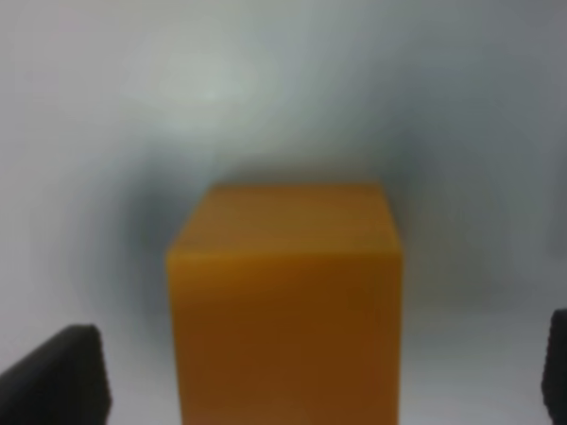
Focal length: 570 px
> Work out how far the orange cube at [286, 284] is from the camera's viewpoint. A rough figure will do.
4 inches or so.
